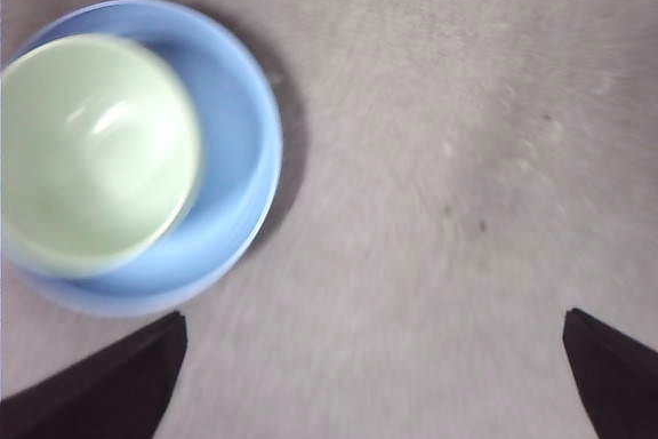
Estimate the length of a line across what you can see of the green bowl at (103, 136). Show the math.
Real size ≈ 13.5 cm
Edge pixels: (101, 36), (101, 271)
Size in pixels = 271 − 36 = 235 px
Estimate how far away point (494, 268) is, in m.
0.330
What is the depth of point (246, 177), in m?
0.338
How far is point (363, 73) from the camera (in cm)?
34.4
